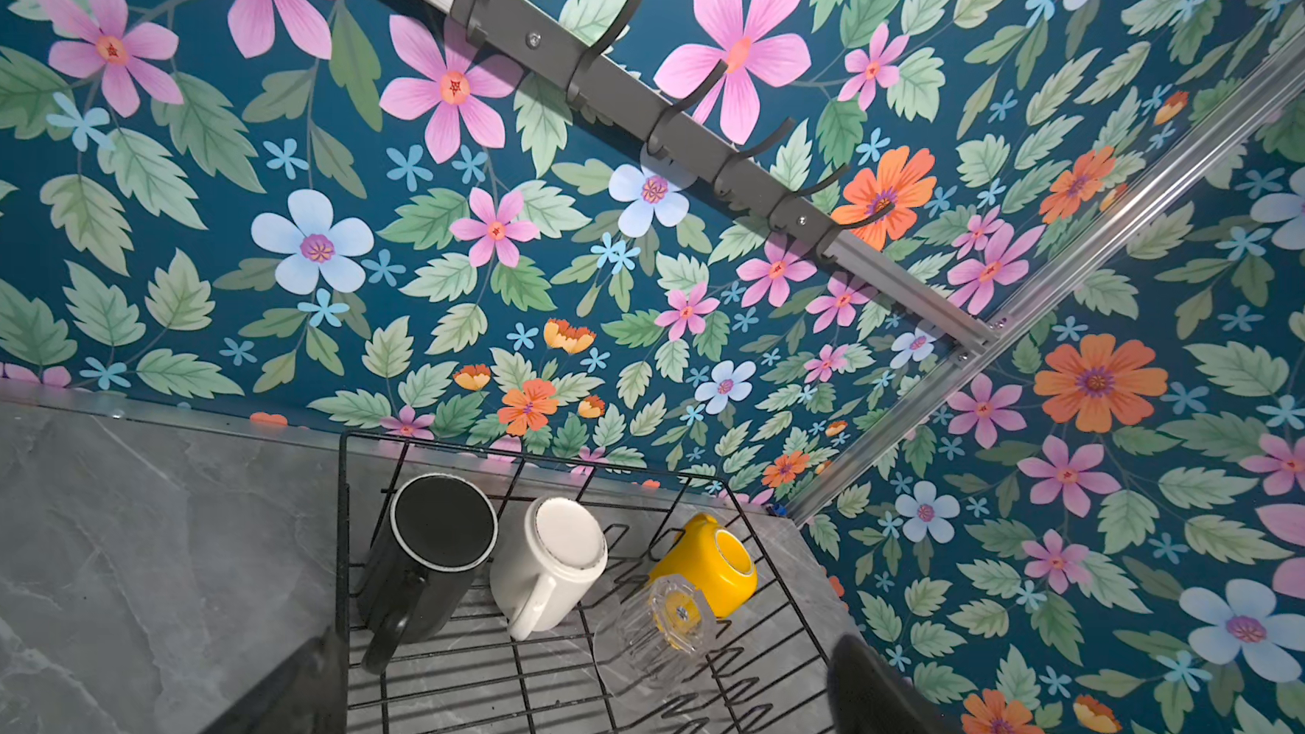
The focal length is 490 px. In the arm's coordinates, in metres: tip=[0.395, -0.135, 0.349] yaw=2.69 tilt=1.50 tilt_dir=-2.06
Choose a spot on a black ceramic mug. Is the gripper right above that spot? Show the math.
Black ceramic mug: pixel (435, 539)
Spot straight below the gripper: below the picture
Gap right in the picture ~ -0.004 m
Gap up in the picture ~ 0.191 m
Picture right, in the arm's axes = (cos(yaw), sin(yaw)) = (cos(2.69), sin(2.69)) = (-0.900, 0.436)
Picture up, in the arm's axes = (-sin(yaw), cos(yaw)) = (-0.436, -0.900)
Move = gap right * picture right + gap up * picture up = -0.004 * (-0.900, 0.436) + 0.191 * (-0.436, -0.900) = (-0.080, -0.174) m
Goal = tip + move = (0.395, -0.135) + (-0.080, -0.174) = (0.315, -0.309) m
Distance to move = sqrt((-0.080)**2 + (-0.174)**2) = 0.192 m
Lined up (within 0.02 m)? 0.192 >= 0.02, so no
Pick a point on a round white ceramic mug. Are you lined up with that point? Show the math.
Round white ceramic mug: pixel (549, 564)
Spot straight below the gripper: below the picture
Gap right in the picture ~ 0.091 m
Gap up in the picture ~ 0.219 m
Picture right, in the arm's axes = (cos(yaw), sin(yaw)) = (cos(2.69), sin(2.69)) = (-0.900, 0.436)
Picture up, in the arm's axes = (-sin(yaw), cos(yaw)) = (-0.436, -0.900)
Move = gap right * picture right + gap up * picture up = 0.091 * (-0.900, 0.436) + 0.219 * (-0.436, -0.900) = (-0.177, -0.157) m
Goal = tip + move = (0.395, -0.135) + (-0.177, -0.157) = (0.218, -0.292) m
Distance to move = sqrt((-0.177)**2 + (-0.157)**2) = 0.237 m
Lined up (within 0.02 m)? 0.237 >= 0.02, so no
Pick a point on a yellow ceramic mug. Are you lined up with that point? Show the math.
Yellow ceramic mug: pixel (711, 557)
Spot straight below the gripper: below the picture
Gap right in the picture ~ 0.254 m
Gap up in the picture ~ 0.276 m
Picture right, in the arm's axes = (cos(yaw), sin(yaw)) = (cos(2.69), sin(2.69)) = (-0.900, 0.436)
Picture up, in the arm's axes = (-sin(yaw), cos(yaw)) = (-0.436, -0.900)
Move = gap right * picture right + gap up * picture up = 0.254 * (-0.900, 0.436) + 0.276 * (-0.436, -0.900) = (-0.349, -0.138) m
Goal = tip + move = (0.395, -0.135) + (-0.349, -0.138) = (0.046, -0.273) m
Distance to move = sqrt((-0.349)**2 + (-0.138)**2) = 0.375 m
Lined up (within 0.02 m)? 0.375 >= 0.02, so no
